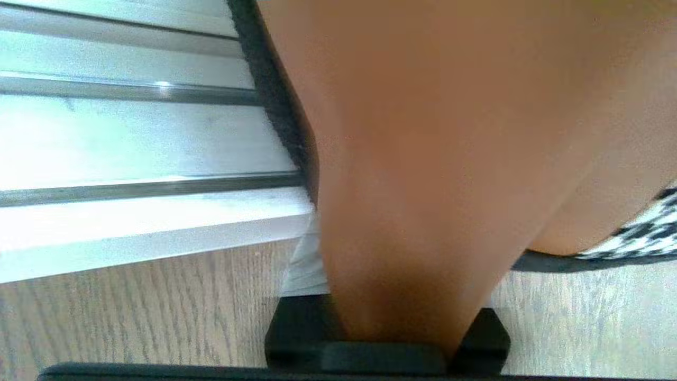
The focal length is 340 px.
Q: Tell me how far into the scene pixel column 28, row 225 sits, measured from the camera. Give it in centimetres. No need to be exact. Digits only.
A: 14
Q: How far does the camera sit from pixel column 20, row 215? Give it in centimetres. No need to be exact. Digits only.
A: 14
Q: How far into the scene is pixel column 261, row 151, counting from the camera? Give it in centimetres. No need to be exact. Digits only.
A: 18
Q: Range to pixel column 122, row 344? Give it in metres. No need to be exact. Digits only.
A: 0.21
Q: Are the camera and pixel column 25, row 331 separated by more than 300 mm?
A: no
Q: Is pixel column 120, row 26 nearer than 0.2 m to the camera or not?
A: yes
